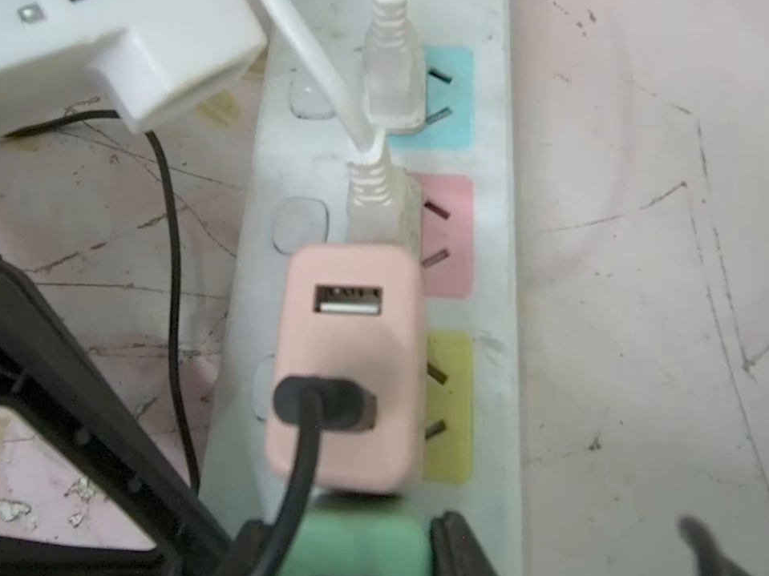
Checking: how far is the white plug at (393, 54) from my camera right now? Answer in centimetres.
In this image, the depth of the white plug at (393, 54) is roughly 14.1 cm.
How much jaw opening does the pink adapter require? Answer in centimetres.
From the image, the width of the pink adapter is estimated at 2.7 cm.
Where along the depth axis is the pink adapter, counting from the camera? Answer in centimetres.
From the lens, the pink adapter is about 10.1 cm away.
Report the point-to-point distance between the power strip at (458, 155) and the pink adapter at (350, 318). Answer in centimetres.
The distance from the power strip at (458, 155) to the pink adapter at (350, 318) is 7.5 cm.
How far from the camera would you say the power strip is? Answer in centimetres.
The power strip lies at roughly 15.8 cm from the camera.
